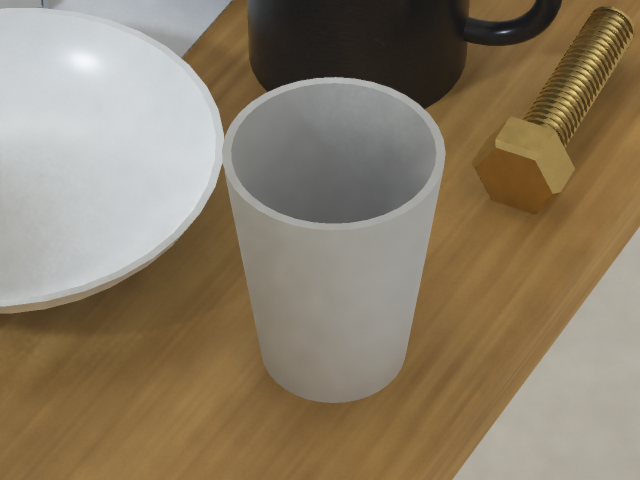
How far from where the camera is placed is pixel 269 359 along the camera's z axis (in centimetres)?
88.9

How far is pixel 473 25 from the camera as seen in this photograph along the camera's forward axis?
995 mm

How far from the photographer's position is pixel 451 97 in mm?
1001

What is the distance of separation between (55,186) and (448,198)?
148 mm

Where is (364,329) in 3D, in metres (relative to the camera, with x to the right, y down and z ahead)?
(0.015, 0.030, 0.858)

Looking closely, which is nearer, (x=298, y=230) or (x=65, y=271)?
(x=298, y=230)

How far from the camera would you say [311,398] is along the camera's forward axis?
2.916 ft

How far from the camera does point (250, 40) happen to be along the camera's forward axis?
1004 mm

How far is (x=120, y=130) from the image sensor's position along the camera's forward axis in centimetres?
97.4

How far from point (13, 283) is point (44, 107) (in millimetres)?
91

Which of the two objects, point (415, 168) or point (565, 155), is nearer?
point (415, 168)

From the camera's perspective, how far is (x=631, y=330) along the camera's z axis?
212.7cm

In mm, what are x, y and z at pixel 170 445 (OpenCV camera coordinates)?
(-51, 71, 875)

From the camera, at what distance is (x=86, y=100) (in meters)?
0.98

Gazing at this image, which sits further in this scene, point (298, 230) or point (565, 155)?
point (565, 155)

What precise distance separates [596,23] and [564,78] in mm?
36

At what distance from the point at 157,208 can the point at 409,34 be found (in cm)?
11.7
